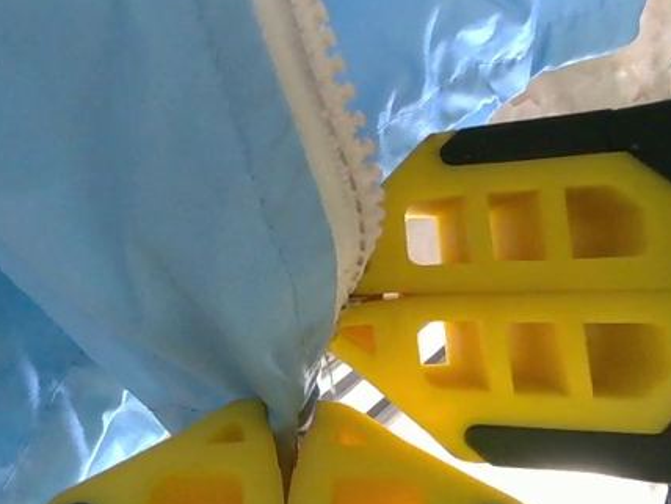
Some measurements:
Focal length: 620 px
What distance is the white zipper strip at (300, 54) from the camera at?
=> Approximately 8.6 centimetres.
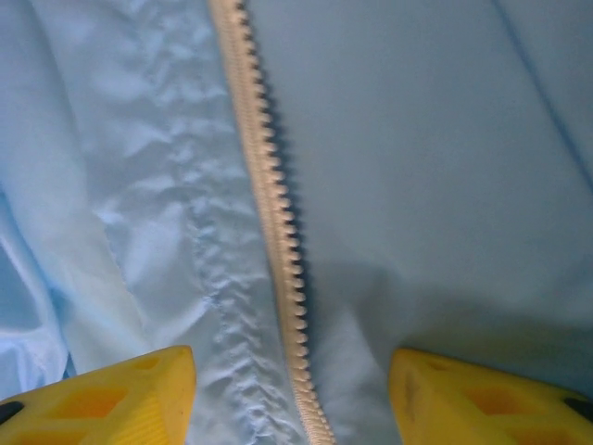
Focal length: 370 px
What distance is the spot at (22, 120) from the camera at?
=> Approximately 12.7 centimetres.
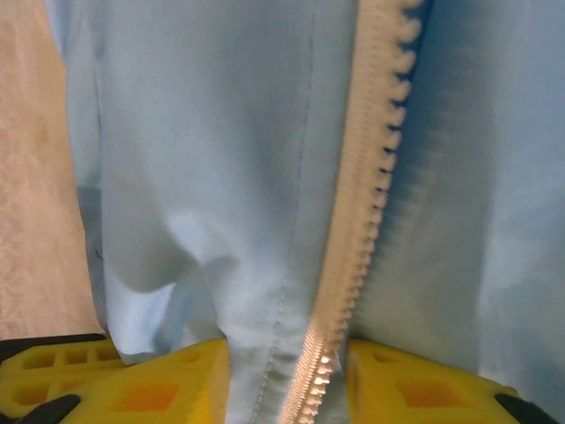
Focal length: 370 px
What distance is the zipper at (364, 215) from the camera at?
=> Approximately 7.1 centimetres.
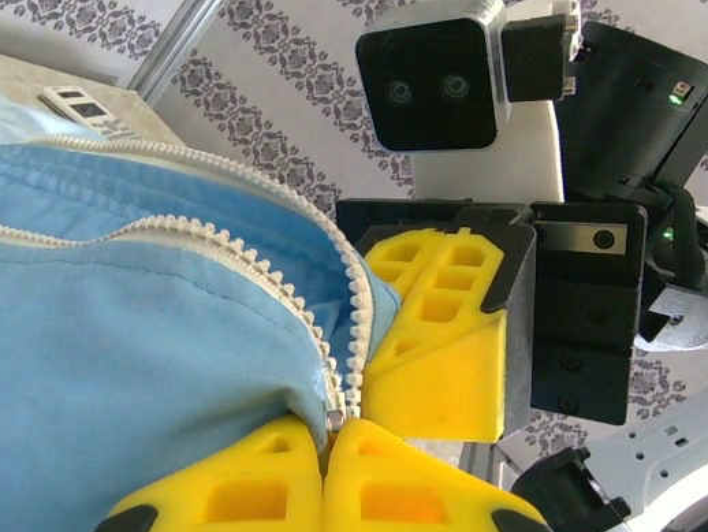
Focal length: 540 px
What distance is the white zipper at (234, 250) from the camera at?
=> Approximately 11.0 centimetres.
